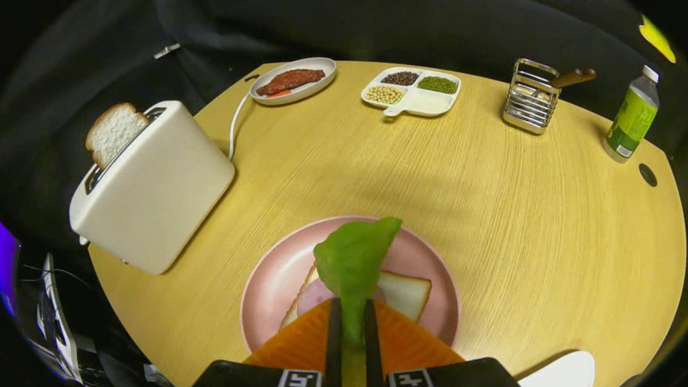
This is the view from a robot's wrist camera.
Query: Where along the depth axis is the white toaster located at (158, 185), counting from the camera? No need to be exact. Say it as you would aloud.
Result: two hundred forty-five millimetres
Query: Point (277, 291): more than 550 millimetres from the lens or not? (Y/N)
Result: N
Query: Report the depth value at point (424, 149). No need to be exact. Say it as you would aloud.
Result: three hundred twenty-eight millimetres
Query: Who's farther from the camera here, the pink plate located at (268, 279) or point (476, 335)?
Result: the pink plate located at (268, 279)
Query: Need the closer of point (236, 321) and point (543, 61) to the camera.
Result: point (236, 321)
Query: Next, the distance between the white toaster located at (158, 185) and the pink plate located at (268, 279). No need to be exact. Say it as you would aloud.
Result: one hundred eighty-one millimetres
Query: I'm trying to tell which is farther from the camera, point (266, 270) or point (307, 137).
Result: point (307, 137)
